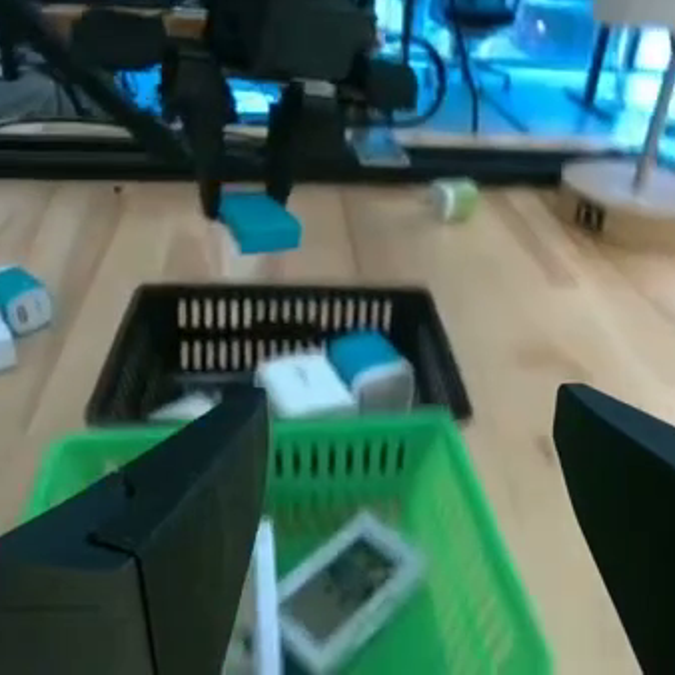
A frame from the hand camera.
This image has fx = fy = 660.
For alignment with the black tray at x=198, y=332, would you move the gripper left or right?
left
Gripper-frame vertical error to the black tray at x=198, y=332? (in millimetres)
78 mm down
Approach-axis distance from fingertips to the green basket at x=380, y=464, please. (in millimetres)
132 mm
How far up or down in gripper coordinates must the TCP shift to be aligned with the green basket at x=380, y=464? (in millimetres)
96 mm down
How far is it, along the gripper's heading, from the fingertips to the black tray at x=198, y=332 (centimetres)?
22.8 cm
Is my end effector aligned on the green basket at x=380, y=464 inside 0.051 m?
nope
